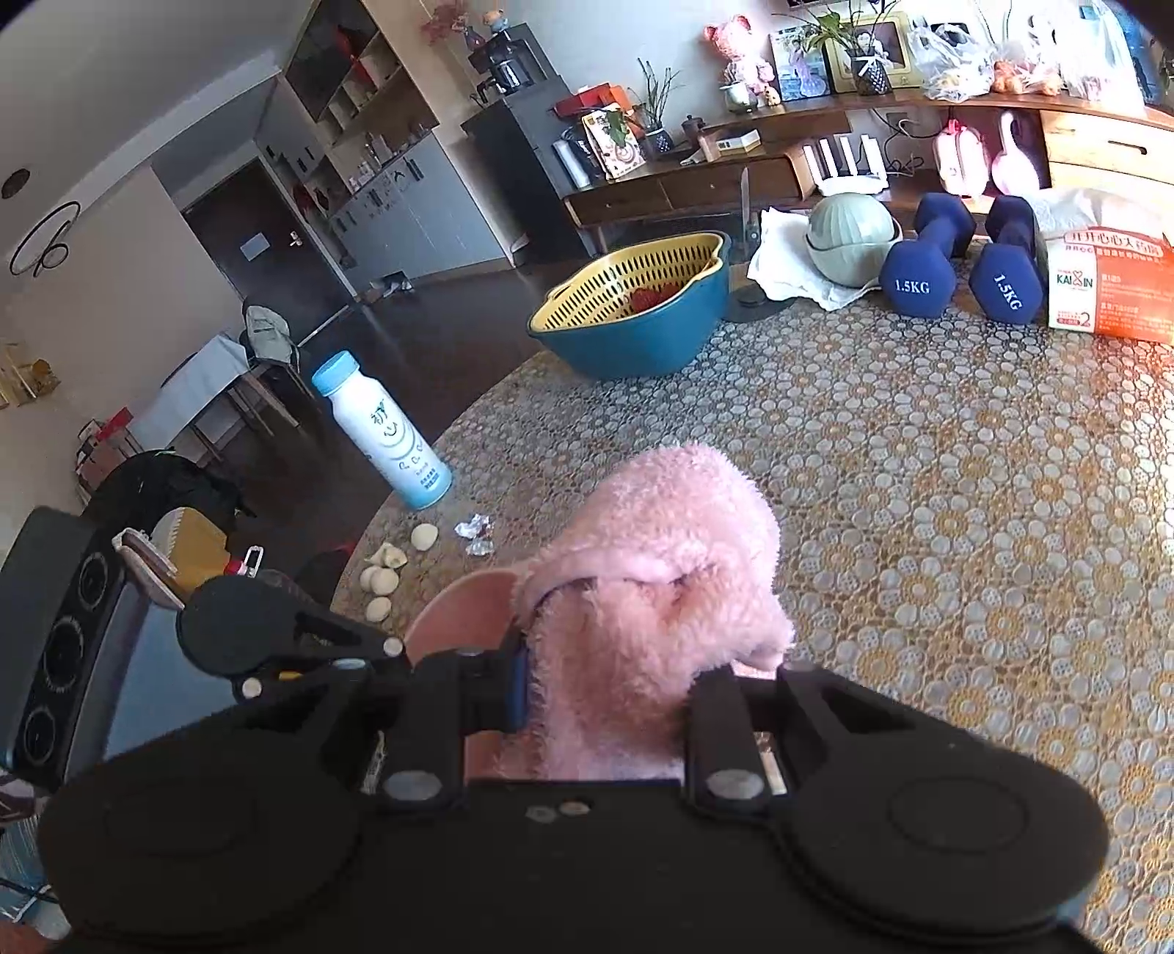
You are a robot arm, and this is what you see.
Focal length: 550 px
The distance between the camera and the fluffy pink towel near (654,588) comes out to 9.8cm.
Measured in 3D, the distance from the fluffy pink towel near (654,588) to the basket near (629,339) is 34.2cm.
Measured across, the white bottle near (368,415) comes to 4.8cm.
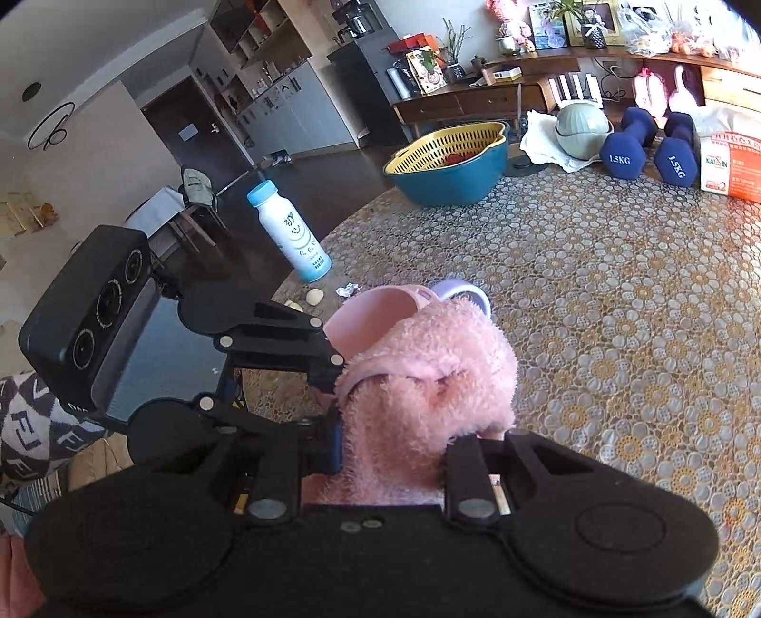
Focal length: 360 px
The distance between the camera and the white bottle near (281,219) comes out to 44.3cm.
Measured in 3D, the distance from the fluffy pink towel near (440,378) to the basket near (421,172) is 38.1cm.
